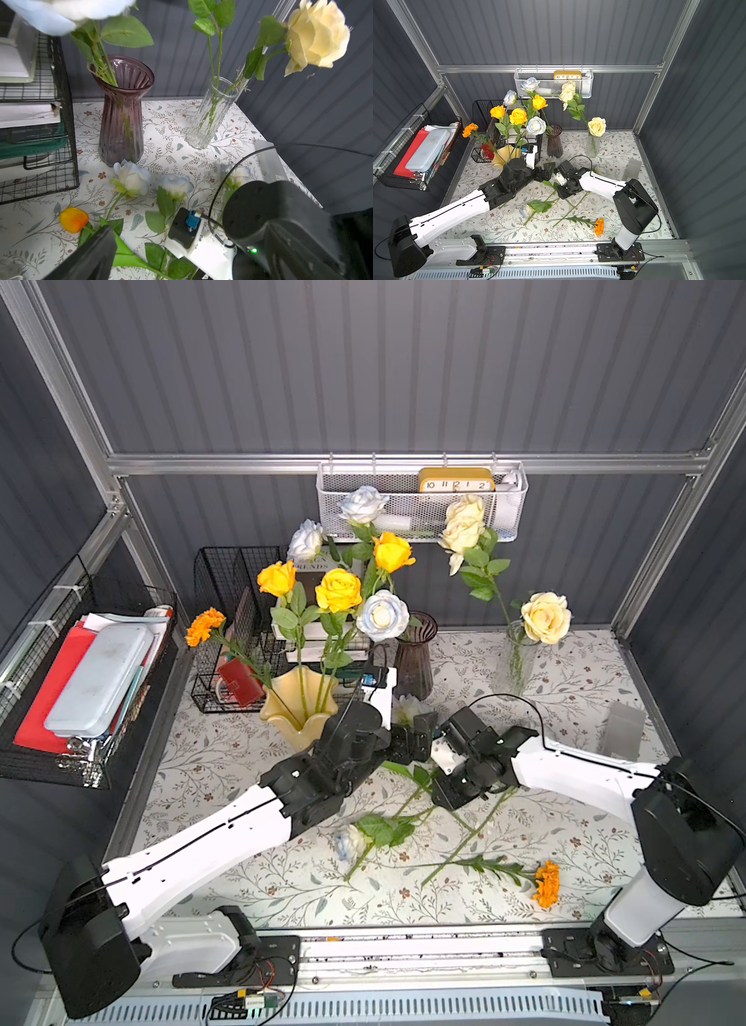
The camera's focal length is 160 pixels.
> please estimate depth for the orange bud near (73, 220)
0.277m
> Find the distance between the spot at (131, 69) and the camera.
0.302m
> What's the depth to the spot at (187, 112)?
0.612m
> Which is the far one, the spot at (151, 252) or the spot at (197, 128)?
the spot at (197, 128)
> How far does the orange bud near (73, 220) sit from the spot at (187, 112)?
0.449m
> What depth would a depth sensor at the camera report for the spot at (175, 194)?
0.352m
